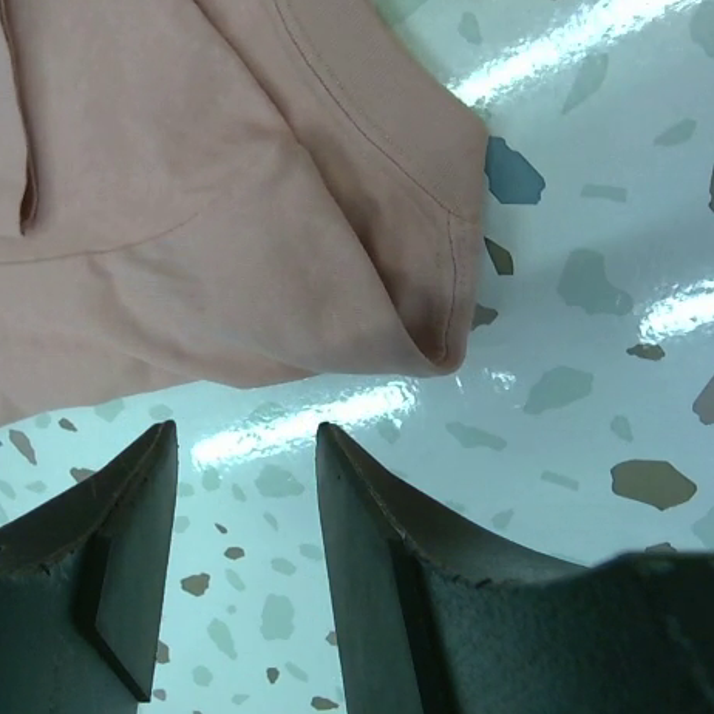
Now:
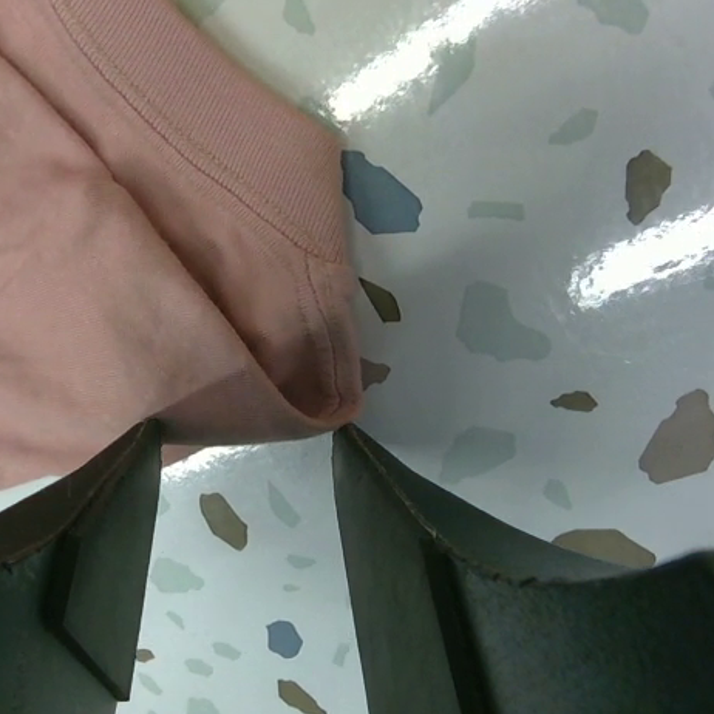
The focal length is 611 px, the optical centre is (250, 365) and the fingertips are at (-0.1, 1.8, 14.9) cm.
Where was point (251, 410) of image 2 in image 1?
[377, 338]
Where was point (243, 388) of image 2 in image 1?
[374, 319]
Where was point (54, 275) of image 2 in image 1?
[236, 213]
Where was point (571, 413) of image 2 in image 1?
[641, 361]
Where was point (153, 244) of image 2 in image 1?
[323, 197]
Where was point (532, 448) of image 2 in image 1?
[606, 388]
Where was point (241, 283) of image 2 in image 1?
[391, 232]
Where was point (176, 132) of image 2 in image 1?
[358, 110]
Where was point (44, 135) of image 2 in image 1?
[246, 102]
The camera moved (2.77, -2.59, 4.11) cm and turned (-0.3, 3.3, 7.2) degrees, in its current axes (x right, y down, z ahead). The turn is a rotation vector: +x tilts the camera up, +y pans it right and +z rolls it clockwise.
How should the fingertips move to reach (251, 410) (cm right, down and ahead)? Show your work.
Same point in image 1: (377, 338)
Lens distortion: small
Without the rotation = (377, 338) rotated by (0.3, -3.3, -7.2) degrees = (336, 322)
Parallax in y = 322 - 410 = -88 px
Pixels from centre = 322 - 365 = -43 px
Depth = (focal length × move down - pixels from centre × move ahead) / parallax = (611 × (-2.59) - (-43) × 4.11) / (-88) = (-1582.49 - (-176.73)) / (-88) = -1405.76 / (-88) = 16.0 cm
Right of the camera = (x - centre x) × depth / focal length = (251 - 250) × 16.0 / 611 = 0.0 cm
Down from the camera = (y - centre y) × depth / focal length = (410 - 365) × 16.0 / 611 = 1.2 cm
From the fingertips = (right, down, depth) - fingertips = (0.0, 1.2, 16.0) - (-0.1, 1.8, 14.9) = (0.1, -0.6, 1.1) cm
Between the fingers? maybe
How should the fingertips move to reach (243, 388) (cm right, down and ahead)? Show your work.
Same point in image 1: (374, 319)
Lens distortion: small
Without the rotation = (374, 319) rotated by (0.3, -3.3, -7.2) degrees = (331, 303)
Parallax in x = 331 - 243 = 88 px
Pixels from centre = 331 - 250 = 81 px
Depth = (focal length × move right - pixels from centre × move ahead) / parallax = (611 × 2.77 - 81 × 4.11) / 88 = (1692.47 - 332.91) / 88 = 1359.56 / 88 = 15.4 cm
Right of the camera = (x - centre x) × depth / focal length = (243 - 250) × 15.4 / 611 = -0.2 cm
Down from the camera = (y - centre y) × depth / focal length = (388 - 365) × 15.4 / 611 = 0.6 cm
From the fingertips = (right, down, depth) - fingertips = (-0.2, 0.6, 15.4) - (-0.1, 1.8, 14.9) = (-0.1, -1.2, 0.5) cm
Between the fingers? maybe
